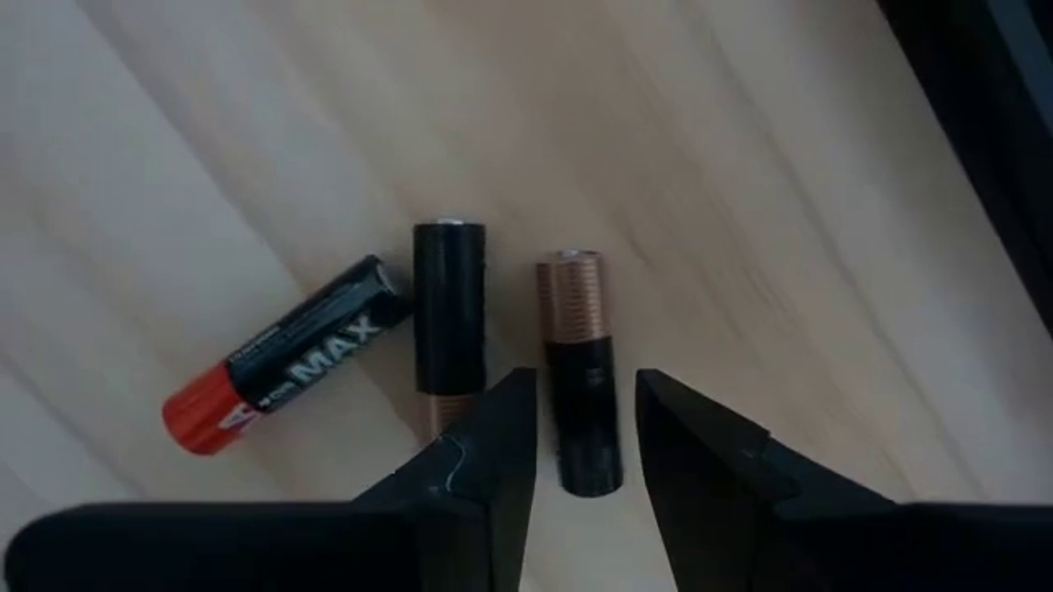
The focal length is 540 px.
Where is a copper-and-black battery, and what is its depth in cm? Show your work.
Position in the image: (575, 370)
Edges: (548, 377), (614, 370)
Size in pixels = √((614 − 548)² + (377 − 370)²) = 66 px
Real size ≈ 1.4 cm
Depth = focal length × real size ÷ size in pixels = 540 × 1.4 ÷ 66 = 11.5 cm
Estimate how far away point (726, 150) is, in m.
0.115
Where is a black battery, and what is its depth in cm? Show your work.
Position in the image: (448, 313)
Edges: (416, 328), (483, 327)
Size in pixels = √((483 − 416)² + (328 − 327)²) = 67 px
Real size ≈ 1.3 cm
Depth = focal length × real size ÷ size in pixels = 540 × 1.3 ÷ 67 = 10.5 cm
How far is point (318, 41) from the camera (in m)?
0.105
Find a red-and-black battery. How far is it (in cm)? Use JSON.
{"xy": [290, 377], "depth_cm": 10.1}
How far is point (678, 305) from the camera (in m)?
0.119
